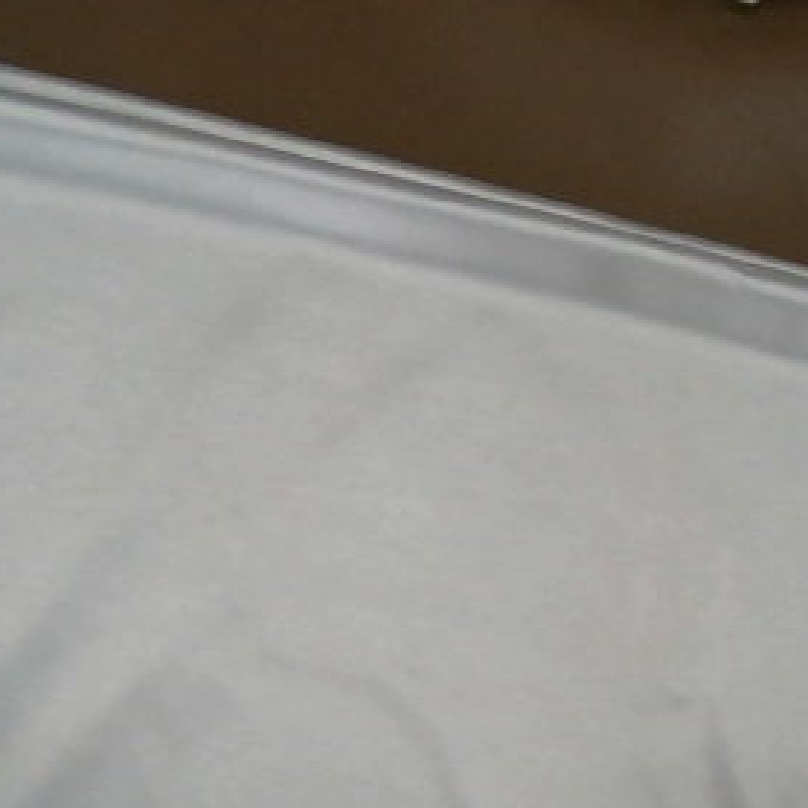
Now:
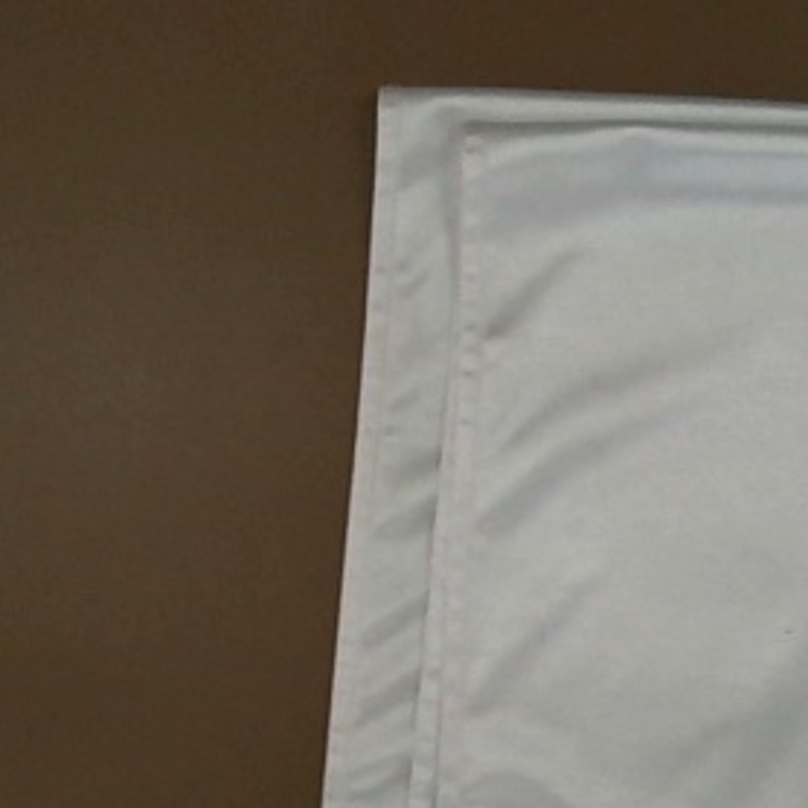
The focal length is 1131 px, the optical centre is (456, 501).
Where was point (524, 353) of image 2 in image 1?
out of view
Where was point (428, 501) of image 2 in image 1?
out of view
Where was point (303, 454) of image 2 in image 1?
out of view
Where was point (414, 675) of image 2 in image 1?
out of view
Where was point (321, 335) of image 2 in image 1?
out of view
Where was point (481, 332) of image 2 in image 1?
out of view
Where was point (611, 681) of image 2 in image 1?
out of view
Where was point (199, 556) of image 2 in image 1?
out of view
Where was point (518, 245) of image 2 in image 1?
out of view
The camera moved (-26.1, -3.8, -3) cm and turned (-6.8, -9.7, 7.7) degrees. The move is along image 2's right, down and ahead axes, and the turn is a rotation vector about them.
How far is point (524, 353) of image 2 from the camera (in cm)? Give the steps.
Match in image 1: out of view, so can't triangulate
Depth ≈ 53.1 cm
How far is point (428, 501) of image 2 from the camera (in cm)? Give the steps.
Match in image 1: out of view, so can't triangulate
Depth ≈ 53.7 cm
